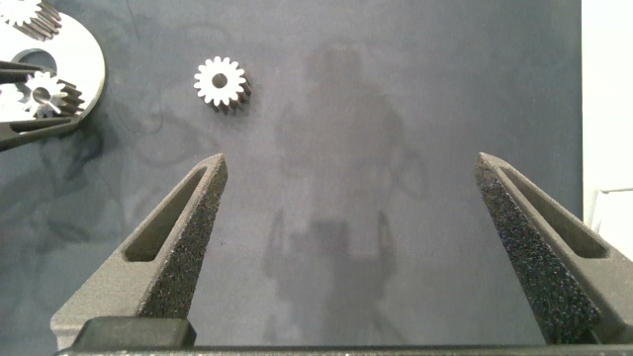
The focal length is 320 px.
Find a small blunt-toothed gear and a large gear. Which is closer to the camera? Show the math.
Small blunt-toothed gear: at (53, 100), depth ≈ 29.5 cm
Large gear: at (223, 85), depth ≈ 32.6 cm
Compare the depths: 29.5 < 32.6
Closer: small blunt-toothed gear
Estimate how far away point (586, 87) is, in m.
0.35
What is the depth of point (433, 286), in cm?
32.7
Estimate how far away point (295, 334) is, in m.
0.32
